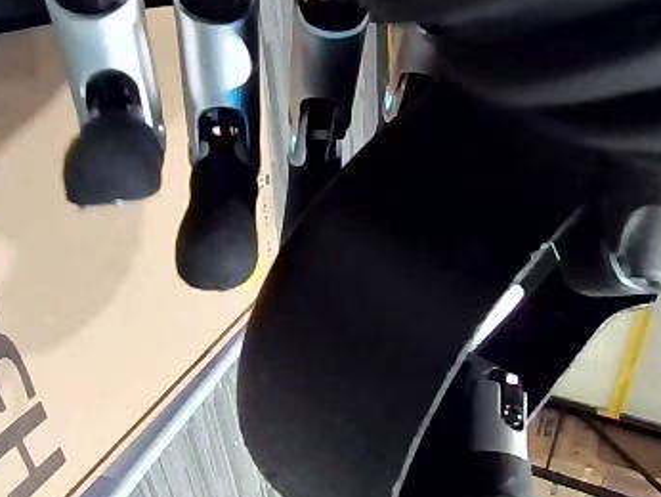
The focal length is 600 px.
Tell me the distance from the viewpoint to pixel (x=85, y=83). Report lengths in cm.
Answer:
Roughly 10.9cm
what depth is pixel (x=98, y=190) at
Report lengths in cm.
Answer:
Roughly 10.9cm
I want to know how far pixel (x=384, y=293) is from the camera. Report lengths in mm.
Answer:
Roughly 127mm
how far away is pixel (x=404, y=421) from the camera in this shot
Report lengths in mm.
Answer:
Roughly 123mm
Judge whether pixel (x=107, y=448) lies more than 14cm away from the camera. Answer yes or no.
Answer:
Yes
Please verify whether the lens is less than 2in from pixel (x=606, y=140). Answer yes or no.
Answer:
No
